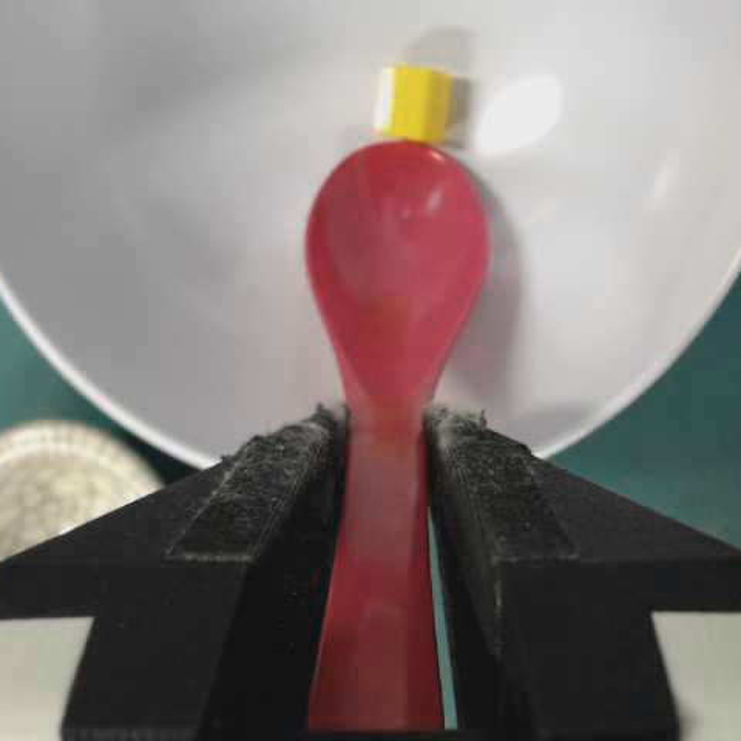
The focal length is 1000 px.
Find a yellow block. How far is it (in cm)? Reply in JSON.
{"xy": [416, 104], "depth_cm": 21.5}
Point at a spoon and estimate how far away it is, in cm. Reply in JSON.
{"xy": [395, 278], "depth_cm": 20.6}
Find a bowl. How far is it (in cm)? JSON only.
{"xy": [147, 232], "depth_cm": 21.7}
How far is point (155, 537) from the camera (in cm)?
9.0
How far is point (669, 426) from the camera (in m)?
0.24
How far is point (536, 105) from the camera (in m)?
0.22
